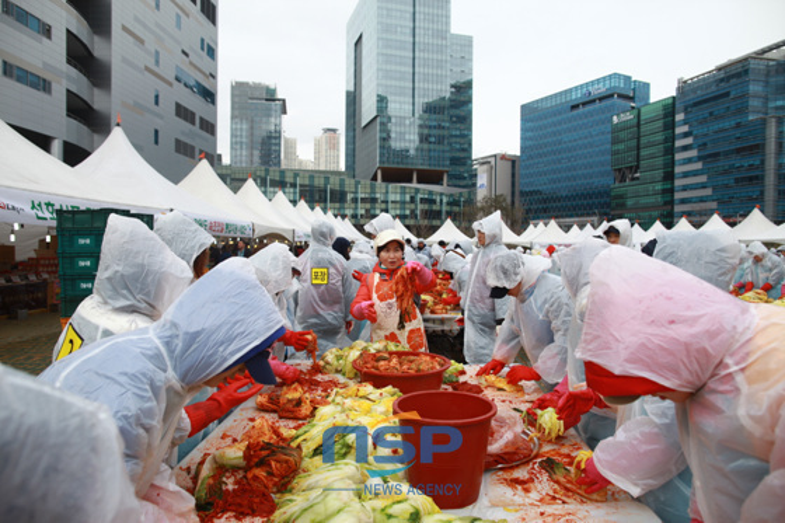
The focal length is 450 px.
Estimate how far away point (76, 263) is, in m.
4.035
